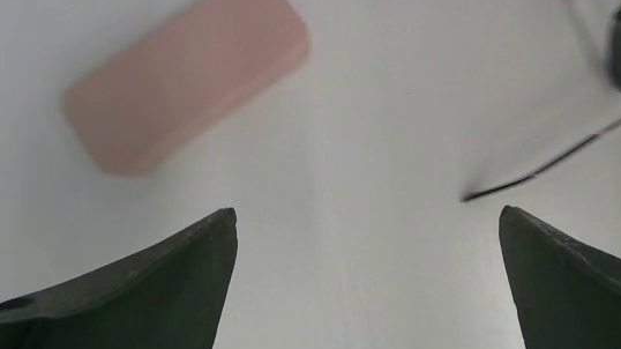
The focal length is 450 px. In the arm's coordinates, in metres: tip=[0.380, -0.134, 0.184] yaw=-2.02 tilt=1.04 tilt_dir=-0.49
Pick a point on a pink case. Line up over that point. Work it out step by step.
Pink case: pixel (185, 75)
Where the gripper would land: (352, 227)
Gap right in the image ≈ -0.112 m
Gap up in the image ≈ 0.098 m
Image right, in the arm's axes = (cos(yaw), sin(yaw)) = (cos(-2.02), sin(-2.02)) = (-0.434, -0.901)
Image up, in the arm's axes = (-sin(yaw), cos(yaw)) = (0.901, -0.434)
Move = gap right * image right + gap up * image up = -0.112 * (-0.434, -0.901) + 0.098 * (0.901, -0.434) = (0.137, 0.058) m
Target = tip + move = (0.380, -0.134) + (0.137, 0.058) = (0.517, -0.076) m
Length of the move = sqrt(0.137^2 + 0.058^2) = 0.149 m
Lined up before the move (within 0.02 m)? 0.149 >= 0.02, so no
